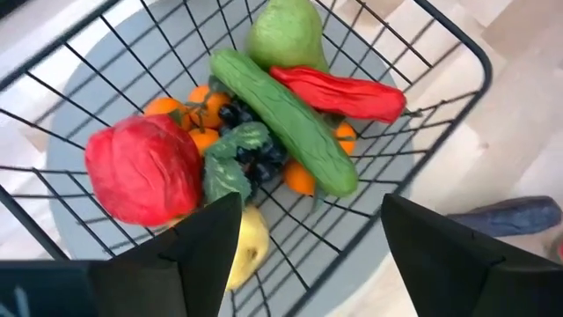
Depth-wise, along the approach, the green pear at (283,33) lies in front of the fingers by 17.1 cm.
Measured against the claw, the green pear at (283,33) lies left.
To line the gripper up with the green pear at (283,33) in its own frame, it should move 1.1 cm to the left and 7.6 cm up.
